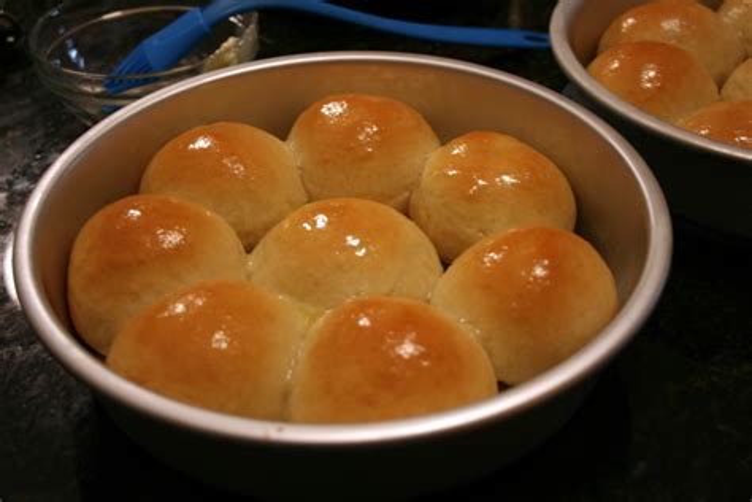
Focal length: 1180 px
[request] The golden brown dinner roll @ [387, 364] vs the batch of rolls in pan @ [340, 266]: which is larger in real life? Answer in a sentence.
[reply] In the comparison of the batch of rolls in pan @ [340, 266] and the golden brown dinner roll @ [387, 364], the larger is the batch of rolls in pan.
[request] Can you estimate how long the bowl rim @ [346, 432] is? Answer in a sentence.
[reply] Along its longest axis, the bowl rim @ [346, 432] measures 0.215 metres.
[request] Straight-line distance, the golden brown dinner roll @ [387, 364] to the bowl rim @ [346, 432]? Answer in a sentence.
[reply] Measured in 3D, the distance from the golden brown dinner roll @ [387, 364] to the bowl rim @ [346, 432] is 0.045 metres.
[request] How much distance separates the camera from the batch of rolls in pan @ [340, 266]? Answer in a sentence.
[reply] The batch of rolls in pan @ [340, 266] lies at roughly 0.469 metres from the camera.
